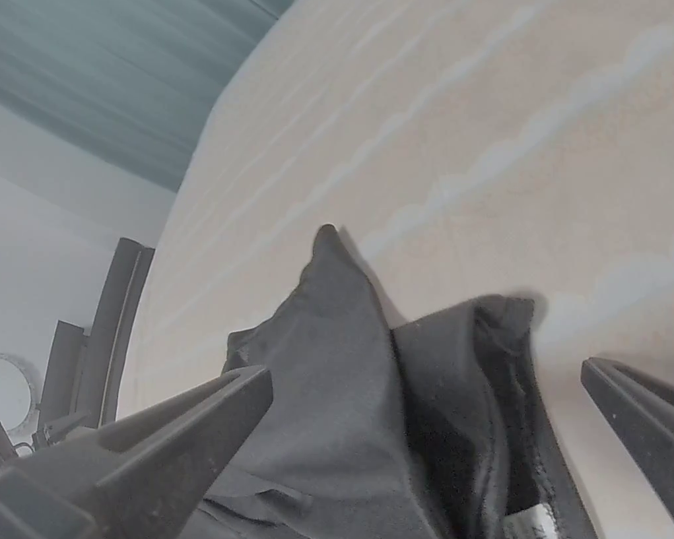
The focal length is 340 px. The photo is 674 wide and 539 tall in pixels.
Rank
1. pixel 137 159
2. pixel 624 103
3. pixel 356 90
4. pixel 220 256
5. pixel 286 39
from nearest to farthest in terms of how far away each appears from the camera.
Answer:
pixel 624 103, pixel 356 90, pixel 220 256, pixel 286 39, pixel 137 159

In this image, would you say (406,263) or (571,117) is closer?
(571,117)

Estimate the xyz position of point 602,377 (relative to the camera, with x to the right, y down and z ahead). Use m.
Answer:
(0.066, 0.031, 0.071)

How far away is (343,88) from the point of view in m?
0.297

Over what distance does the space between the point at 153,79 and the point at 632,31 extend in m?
2.151

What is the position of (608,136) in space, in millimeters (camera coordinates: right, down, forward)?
(99, -46, 93)

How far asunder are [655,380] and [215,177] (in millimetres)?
714

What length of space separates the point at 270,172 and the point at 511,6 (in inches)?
11.57

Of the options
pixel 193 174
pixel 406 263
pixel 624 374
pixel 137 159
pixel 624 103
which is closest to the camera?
pixel 624 374

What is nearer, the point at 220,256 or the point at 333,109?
the point at 333,109

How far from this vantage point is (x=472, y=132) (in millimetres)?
151

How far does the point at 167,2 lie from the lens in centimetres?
123.5

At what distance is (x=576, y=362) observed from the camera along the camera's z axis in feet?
0.302

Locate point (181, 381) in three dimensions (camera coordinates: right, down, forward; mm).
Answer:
(-201, 146, 435)

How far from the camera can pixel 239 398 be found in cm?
9.0

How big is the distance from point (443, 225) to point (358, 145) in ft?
0.379

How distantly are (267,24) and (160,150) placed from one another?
1265 millimetres

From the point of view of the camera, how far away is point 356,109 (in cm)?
25.9

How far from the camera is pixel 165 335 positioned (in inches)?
22.99

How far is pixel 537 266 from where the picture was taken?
0.110 meters

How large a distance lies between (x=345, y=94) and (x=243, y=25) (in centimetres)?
146.2

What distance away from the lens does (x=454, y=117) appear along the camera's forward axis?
0.164 metres

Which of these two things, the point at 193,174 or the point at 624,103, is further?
the point at 193,174
